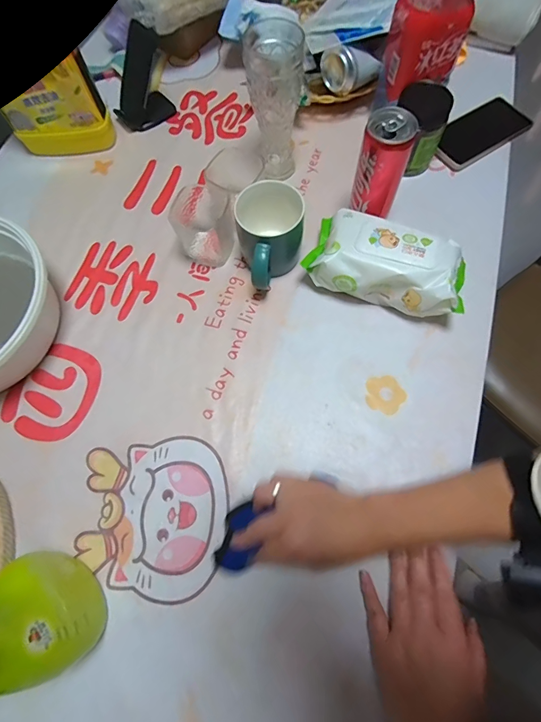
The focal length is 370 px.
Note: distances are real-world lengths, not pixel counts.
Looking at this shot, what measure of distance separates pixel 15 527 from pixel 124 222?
1.369 ft

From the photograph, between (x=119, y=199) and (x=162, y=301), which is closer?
(x=162, y=301)

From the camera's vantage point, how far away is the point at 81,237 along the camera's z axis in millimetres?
539

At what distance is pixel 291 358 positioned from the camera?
1.499ft

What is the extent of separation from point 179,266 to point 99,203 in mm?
181

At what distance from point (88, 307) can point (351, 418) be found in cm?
37.5

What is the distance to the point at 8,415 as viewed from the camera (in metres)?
0.449

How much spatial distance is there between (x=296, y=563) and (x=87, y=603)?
0.198 m

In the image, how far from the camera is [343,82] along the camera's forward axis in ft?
1.790

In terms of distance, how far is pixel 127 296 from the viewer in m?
0.502

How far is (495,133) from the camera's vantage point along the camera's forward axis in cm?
62.5

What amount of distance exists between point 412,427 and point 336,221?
0.269m

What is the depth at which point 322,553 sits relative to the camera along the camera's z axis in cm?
32.4

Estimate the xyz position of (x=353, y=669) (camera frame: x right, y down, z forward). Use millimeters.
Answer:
(76, 282, 336)

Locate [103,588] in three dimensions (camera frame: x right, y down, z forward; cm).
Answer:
(-17.0, 23.2, 37.6)

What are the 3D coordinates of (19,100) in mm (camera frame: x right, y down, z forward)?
(-355, -368, 520)

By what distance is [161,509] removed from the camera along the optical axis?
0.401m

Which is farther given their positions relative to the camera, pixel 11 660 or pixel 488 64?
pixel 488 64

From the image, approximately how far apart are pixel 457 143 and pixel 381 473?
637 mm

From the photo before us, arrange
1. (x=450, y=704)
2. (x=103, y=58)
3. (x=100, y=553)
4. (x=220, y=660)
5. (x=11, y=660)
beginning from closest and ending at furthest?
(x=11, y=660) < (x=450, y=704) < (x=220, y=660) < (x=100, y=553) < (x=103, y=58)

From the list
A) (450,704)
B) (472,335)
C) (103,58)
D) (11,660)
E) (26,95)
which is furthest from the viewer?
(103,58)

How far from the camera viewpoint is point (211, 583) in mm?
372

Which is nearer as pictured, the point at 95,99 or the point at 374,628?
the point at 374,628
